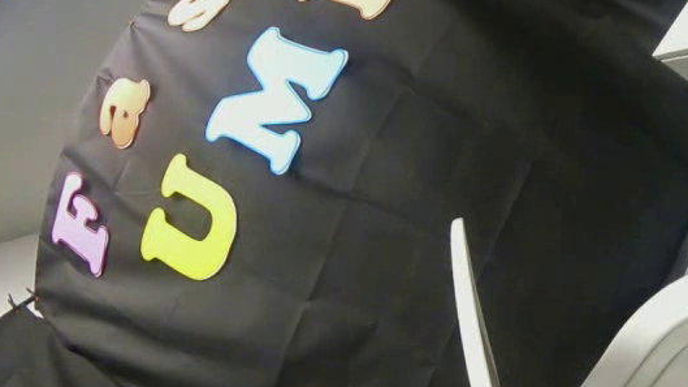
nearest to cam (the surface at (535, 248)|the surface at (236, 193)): the surface at (535, 248)
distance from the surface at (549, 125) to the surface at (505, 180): 20.7 cm
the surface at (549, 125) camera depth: 98.3 cm
